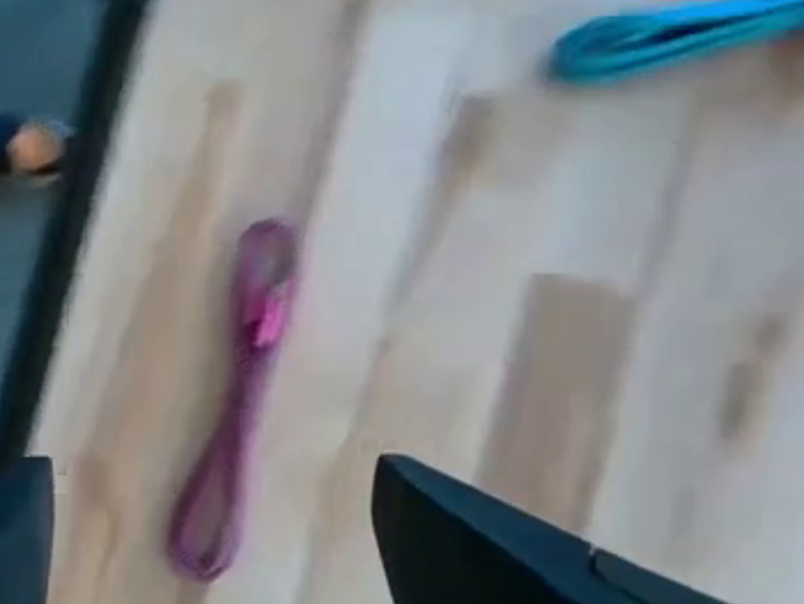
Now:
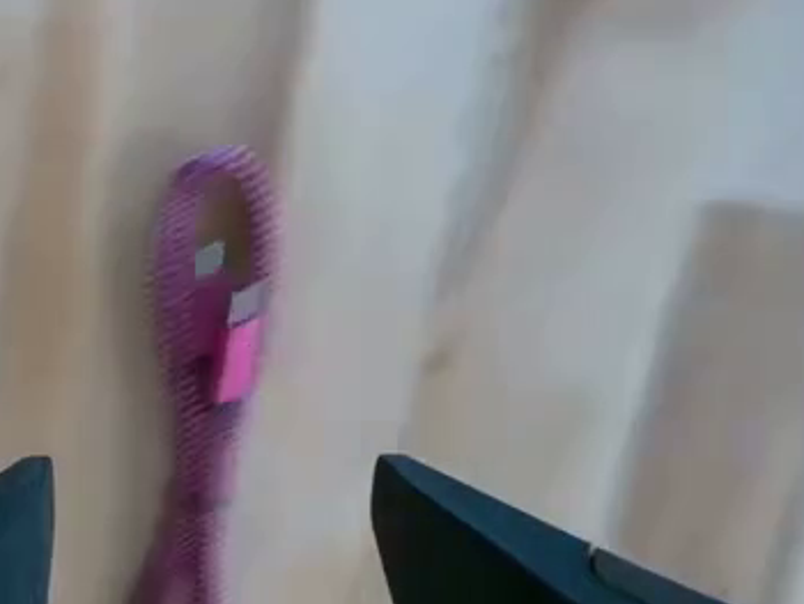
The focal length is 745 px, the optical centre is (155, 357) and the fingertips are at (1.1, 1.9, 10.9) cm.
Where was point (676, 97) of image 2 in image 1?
[521, 215]
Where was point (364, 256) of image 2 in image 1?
[349, 279]
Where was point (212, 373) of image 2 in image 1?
[256, 329]
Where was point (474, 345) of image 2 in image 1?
[405, 343]
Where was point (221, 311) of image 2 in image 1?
[265, 295]
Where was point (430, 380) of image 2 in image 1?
[382, 356]
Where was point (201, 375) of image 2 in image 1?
[250, 331]
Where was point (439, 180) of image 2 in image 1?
[391, 249]
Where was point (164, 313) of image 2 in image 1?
[234, 299]
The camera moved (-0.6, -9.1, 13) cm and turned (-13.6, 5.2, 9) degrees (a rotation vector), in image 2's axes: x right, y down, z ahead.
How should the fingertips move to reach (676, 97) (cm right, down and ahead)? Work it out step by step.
Match in image 1: (521, 215)
Lens distortion: small
Corrected for the turn = (521, 215) rotated by (13.6, -5.2, -9) degrees = (426, -25)
Parallax in x = 426 − 676 = -250 px
Pixels from centre = 426 − 155 = 271 px
Depth = (focal length × move right − pixels from centre × move ahead) ÷ parallax = (745 × (-0.6) − 271 × 13) ÷ (-250) = (-447 − 3523) ÷ (-250) = -3970 ÷ (-250) = 15.9 cm
Right of the camera ≈ 11.3 cm
Down from the camera ≈ -5.6 cm
Offset = (right, down, depth) − fingertips = (11.3, -5.6, 15.9) − (1.1, 1.9, 10.9) = (10.2, -7.5, 5.0) cm
Is that point where the fingertips would close? no
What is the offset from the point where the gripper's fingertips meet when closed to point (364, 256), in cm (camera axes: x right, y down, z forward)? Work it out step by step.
Match in image 1: (349, 279)
Lens distortion: small
Corrected for the turn = (349, 279) rotated by (13.6, -5.2, -9) degrees = (258, 70)
Parallax in y = 70 − 256 = -186 px
Pixels from centre = 70 − 357 = -287 px
Depth = (focal length × move down − pixels from centre × move ahead) ÷ parallax = (745 × (-9.1) − (-287) × 13) ÷ (-186) = (-6779.5 − (-3731)) ÷ (-186) = -3048.5 ÷ (-186) = 16.4 cm
Right of the camera = (x − centre x) × depth ÷ focal length = (364 − 155) × 16.4 ÷ 745 = 4.6 cm
Down from the camera = (y − centre y) × depth ÷ focal length = (256 − 357) × 16.4 ÷ 745 = -2.2 cm
Offset = (right, down, depth) − fingertips = (4.6, -2.2, 16.4) − (1.1, 1.9, 10.9) = (3.5, -4.1, 5.5) cm
Is that point where the fingertips would close? no
